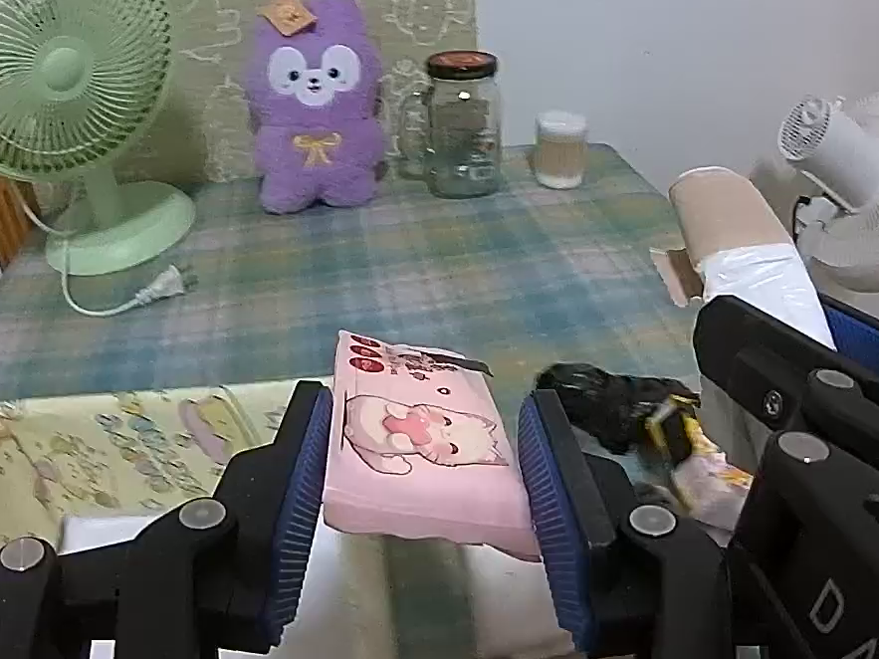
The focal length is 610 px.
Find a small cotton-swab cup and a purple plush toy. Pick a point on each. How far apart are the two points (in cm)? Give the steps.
Small cotton-swab cup: at (561, 149), depth ≈ 62.7 cm
Purple plush toy: at (316, 114), depth ≈ 58.3 cm
Difference across the image ≈ 25.1 cm
Depth difference = 62.7 - 58.3 = 4.4 cm
Total distance = √(difference across the image² + depth difference²) = √(25.1² + 4.4²) = 25.5 cm
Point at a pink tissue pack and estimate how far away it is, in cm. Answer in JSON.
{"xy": [420, 458], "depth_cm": 11.2}
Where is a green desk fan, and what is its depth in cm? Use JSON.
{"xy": [67, 85], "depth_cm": 41.0}
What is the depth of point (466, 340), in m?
0.442
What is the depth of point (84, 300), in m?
0.498
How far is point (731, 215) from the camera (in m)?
0.149
